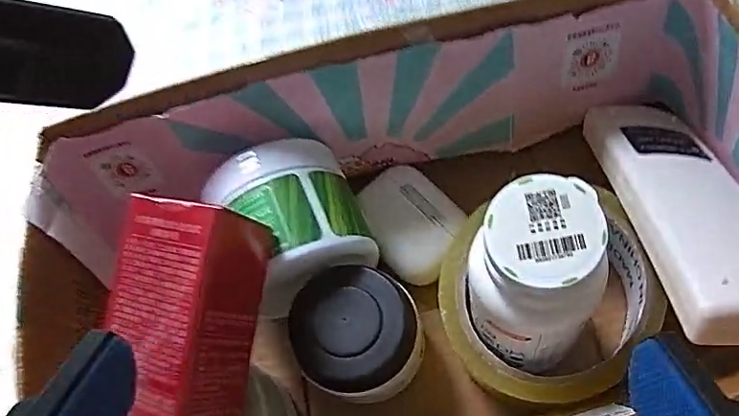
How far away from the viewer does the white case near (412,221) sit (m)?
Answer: ~0.28 m
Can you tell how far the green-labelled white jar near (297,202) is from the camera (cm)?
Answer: ~24 cm
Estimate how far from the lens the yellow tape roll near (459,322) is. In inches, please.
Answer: ~9 in
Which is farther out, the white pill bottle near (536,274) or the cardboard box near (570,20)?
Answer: the cardboard box
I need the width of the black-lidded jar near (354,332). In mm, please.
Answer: ~53 mm
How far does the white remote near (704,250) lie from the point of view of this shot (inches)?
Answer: ~7 in
